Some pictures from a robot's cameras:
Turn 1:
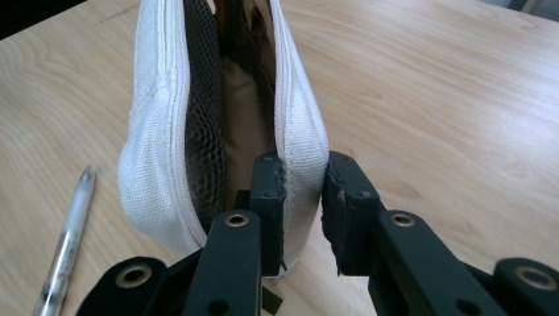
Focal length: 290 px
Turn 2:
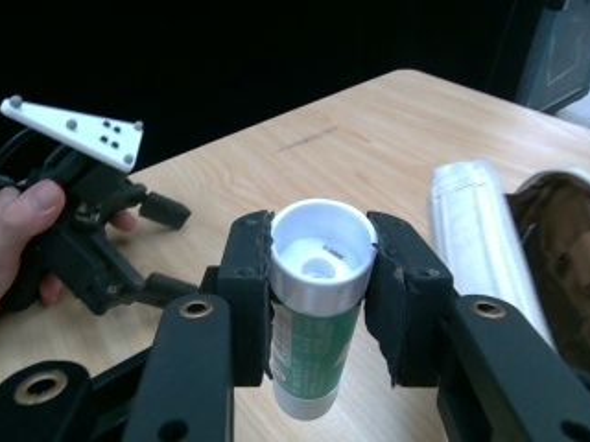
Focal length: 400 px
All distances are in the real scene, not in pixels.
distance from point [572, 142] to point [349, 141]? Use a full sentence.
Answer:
The actual distance between point [572, 142] and point [349, 141] is close to 9.1in.
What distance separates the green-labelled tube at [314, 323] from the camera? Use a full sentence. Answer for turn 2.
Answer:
Judging by eye, the green-labelled tube at [314, 323] is 3.7in from the camera.
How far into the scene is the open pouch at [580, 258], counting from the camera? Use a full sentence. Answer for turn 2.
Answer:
The open pouch at [580, 258] appears at a camera distance of 7.9in.
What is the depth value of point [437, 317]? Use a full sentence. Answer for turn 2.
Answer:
Point [437, 317] lies at roughly 3.0in from the camera.
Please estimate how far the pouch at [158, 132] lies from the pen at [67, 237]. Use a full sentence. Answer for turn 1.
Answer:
In the real scene, the pouch at [158, 132] and the pen at [67, 237] are separated by 6.2in, point to point.
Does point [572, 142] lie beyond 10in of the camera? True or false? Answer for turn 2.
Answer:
true
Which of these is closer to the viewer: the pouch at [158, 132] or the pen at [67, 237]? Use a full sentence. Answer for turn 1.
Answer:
Between the pen at [67, 237] and the pouch at [158, 132], the nearer to the camera turns out to be the pouch.
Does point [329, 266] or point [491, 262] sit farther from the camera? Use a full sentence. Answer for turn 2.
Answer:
Out of point [329, 266] and point [491, 262], the one further from the camera is point [491, 262].
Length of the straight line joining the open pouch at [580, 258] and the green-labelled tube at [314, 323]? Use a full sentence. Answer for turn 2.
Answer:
In the real scene, the open pouch at [580, 258] and the green-labelled tube at [314, 323] are separated by 6.8in, point to point.
